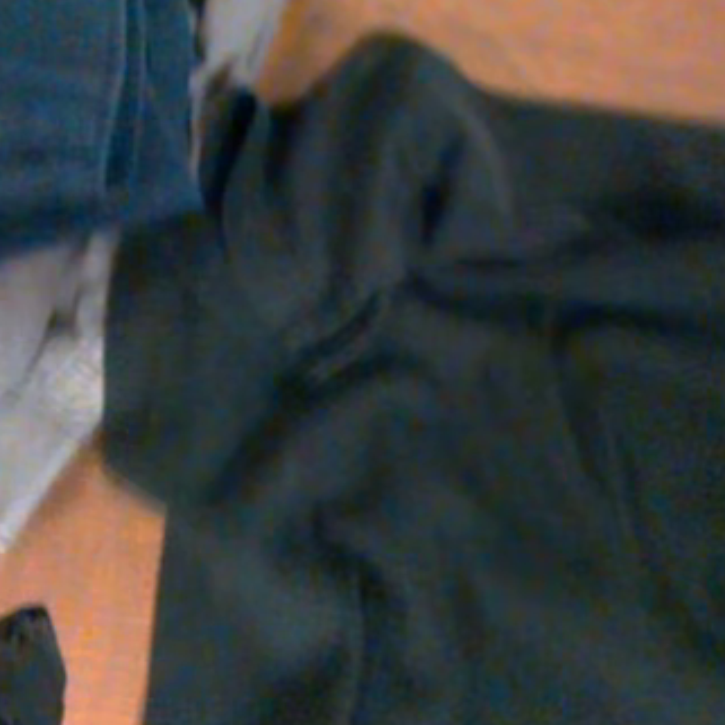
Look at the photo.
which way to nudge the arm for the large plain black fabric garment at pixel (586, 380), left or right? Right.
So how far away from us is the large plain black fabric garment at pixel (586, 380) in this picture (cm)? 26.1 cm.
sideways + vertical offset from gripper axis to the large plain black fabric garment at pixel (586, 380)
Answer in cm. Right by 5.9 cm / down by 4.2 cm.
